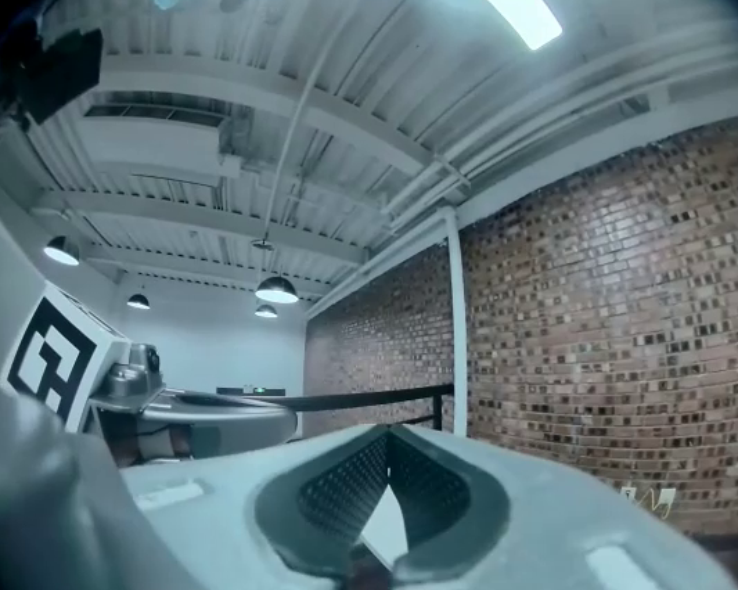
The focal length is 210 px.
Seen from the camera, which is farther off, the point at 327,222 or the point at 569,251? Use a full sentence.
Of the point at 327,222 and the point at 569,251, the one with the larger depth is the point at 327,222.
Give me the depth of the point at 243,234. Use cm. Use a full sentence.
The point at 243,234 has a depth from the camera of 249cm.
Estimate the real-world distance between the point at 312,177 and the point at 299,229. Use cm. Use a full sentence.
Taking depth into account, the point at 312,177 and the point at 299,229 are 109cm apart.
How much extra depth does the point at 299,229 have over the point at 312,177? Use cm. Use a full sentence.
The depth gap between the point at 312,177 and the farther point at 299,229 is 99cm.
How far is the point at 434,327 away from the point at 344,331? Use cm. Tell me briefly.
Straight-line distance, the point at 434,327 to the point at 344,331: 211cm.
Estimate the real-world distance between the point at 327,222 and the point at 569,251. Use cm. Use a full sentence.
As the crow flies, the point at 327,222 to the point at 569,251 is 263cm.
